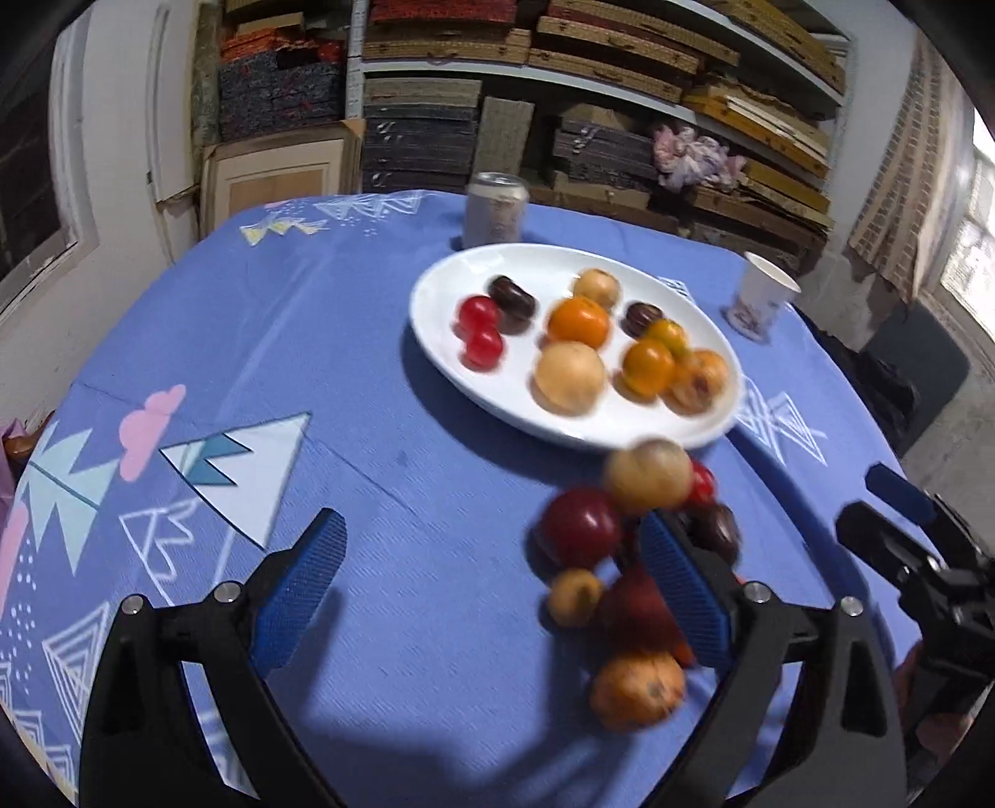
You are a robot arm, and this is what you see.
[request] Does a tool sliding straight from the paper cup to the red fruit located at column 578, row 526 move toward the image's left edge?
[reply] yes
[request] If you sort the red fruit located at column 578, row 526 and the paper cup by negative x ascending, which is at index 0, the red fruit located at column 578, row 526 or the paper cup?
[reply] the paper cup
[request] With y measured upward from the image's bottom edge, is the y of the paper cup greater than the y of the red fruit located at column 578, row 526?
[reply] yes
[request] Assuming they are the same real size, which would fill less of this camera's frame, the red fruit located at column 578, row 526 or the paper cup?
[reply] the paper cup
